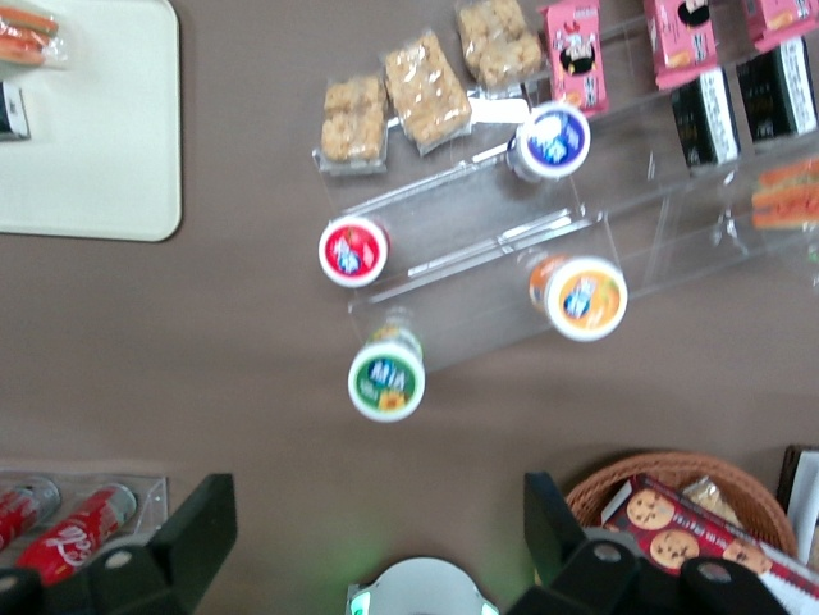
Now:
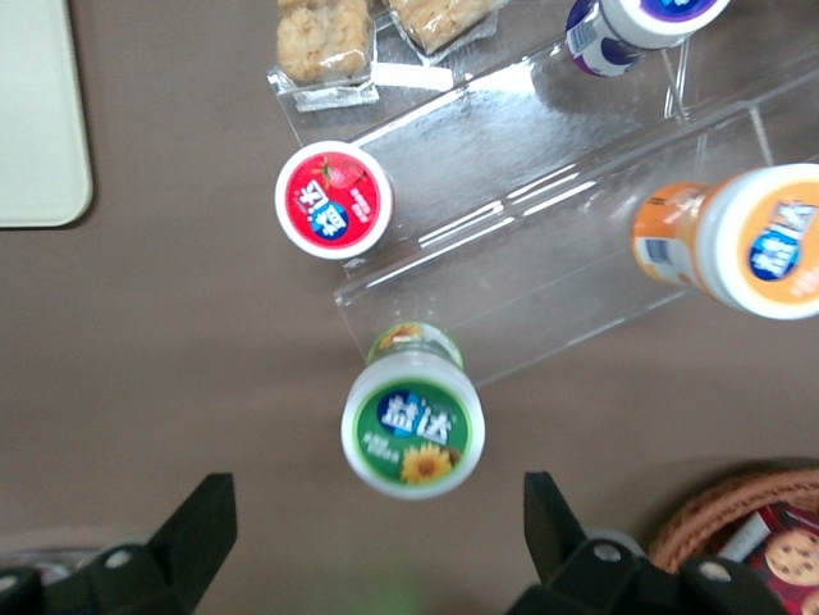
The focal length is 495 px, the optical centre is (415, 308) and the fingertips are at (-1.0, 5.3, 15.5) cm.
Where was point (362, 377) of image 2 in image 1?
[361, 352]
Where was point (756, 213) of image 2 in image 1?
[569, 282]
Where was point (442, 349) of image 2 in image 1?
[409, 342]
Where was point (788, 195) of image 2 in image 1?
[586, 275]
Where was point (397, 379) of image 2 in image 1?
[380, 354]
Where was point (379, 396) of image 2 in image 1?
[369, 362]
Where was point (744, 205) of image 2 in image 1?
[565, 277]
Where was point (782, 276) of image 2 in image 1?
[581, 315]
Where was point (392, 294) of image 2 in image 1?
[383, 309]
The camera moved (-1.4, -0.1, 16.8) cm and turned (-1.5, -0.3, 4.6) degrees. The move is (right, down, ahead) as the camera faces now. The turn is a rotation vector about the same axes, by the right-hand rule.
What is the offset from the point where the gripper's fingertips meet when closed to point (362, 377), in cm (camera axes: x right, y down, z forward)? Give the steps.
Same point in image 1: (361, 352)
Lens distortion: small
Corrected for the turn = (361, 352) rotated by (1.5, 0.3, -4.6) degrees = (367, 343)
Shift in y = 343 − 377 = -34 px
Pixels from centre = 343 − 308 = 35 px
Depth = (focal length × move down − pixels from centre × move ahead) / shift = (495 × (-0.1) − 35 × 16.8) / (-34) = (-49.5 − 588) / (-34) = -637.5 / (-34) = 18.8 cm
Right of the camera = (x − centre x) × depth / focal length = (362 − 415) × 18.8 / 495 = -2.0 cm
Down from the camera = (y − centre y) × depth / focal length = (377 − 308) × 18.8 / 495 = 2.6 cm
From the fingertips = (right, down, depth) − fingertips = (-2.0, 2.6, 18.8) − (-1.0, 5.3, 15.5) = (-1.0, -2.7, 3.3) cm
Would closing now pinch that exact spot? no
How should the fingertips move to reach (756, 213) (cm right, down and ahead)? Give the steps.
Same point in image 1: (569, 282)
Lens distortion: small
Corrected for the turn = (569, 282) rotated by (1.5, 0.3, -4.6) degrees = (569, 257)
Shift in x = 569 − 756 = -187 px
Pixels from centre = 569 − 415 = 154 px
Depth = (focal length × move right − pixels from centre × move ahead) / shift = (495 × (-1.4) − 154 × 16.8) / (-187) = (-693 − 2587.2) / (-187) = -3280.2 / (-187) = 17.5 cm
Right of the camera ≈ 12.2 cm
Down from the camera ≈ -3.4 cm
From the fingertips = (right, down, depth) − fingertips = (12.2, -3.4, 17.5) − (-1.0, 5.3, 15.5) = (13.2, -8.7, 2.0) cm
Would closing now pinch that exact spot? no
